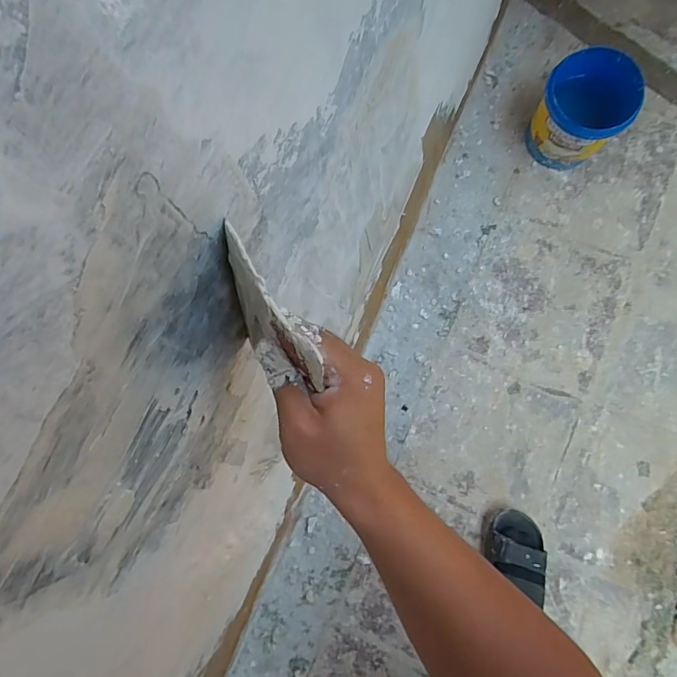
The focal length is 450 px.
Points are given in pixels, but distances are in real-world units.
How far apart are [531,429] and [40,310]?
35.74 inches

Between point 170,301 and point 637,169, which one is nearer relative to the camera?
point 170,301

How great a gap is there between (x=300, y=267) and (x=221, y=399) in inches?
5.55

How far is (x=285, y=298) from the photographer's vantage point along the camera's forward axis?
1.333 feet

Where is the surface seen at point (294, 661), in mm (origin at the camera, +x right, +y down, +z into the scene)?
(-89, 653, 906)

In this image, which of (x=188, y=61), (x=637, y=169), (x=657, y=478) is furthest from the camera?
(x=637, y=169)

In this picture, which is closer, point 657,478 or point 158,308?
point 158,308

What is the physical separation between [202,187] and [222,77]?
52mm

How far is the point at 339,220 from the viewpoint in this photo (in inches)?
18.48

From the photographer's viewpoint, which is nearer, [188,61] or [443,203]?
[188,61]

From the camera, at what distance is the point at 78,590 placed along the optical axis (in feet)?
0.898

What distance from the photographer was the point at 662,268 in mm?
921

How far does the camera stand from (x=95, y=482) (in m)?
0.244

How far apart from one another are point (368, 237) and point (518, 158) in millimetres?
562

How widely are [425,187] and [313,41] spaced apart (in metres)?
0.666

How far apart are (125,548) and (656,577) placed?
985mm

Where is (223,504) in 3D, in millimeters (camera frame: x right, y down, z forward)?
(-121, 174, 471)

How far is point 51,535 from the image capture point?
8.99 inches

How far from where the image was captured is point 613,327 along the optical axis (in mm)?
916

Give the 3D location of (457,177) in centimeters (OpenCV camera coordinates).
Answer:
(26.1, -35.2, 98.0)

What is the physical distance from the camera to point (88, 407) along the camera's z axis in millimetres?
214

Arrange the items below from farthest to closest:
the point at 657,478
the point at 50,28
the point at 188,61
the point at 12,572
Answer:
1. the point at 657,478
2. the point at 12,572
3. the point at 188,61
4. the point at 50,28

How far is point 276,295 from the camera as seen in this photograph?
0.382 meters
